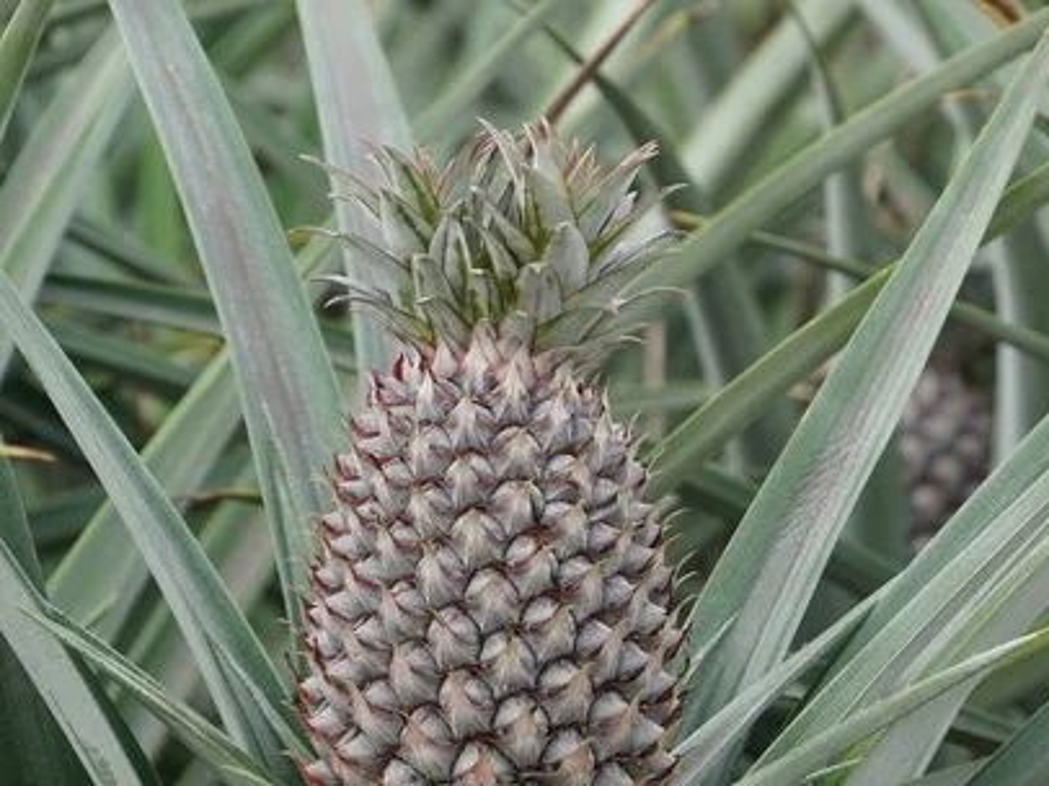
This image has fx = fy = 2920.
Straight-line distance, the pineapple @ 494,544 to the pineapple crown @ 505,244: 10.0 centimetres.
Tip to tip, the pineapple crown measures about 10.8 centimetres.
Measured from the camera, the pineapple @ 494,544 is 95.8 centimetres away.
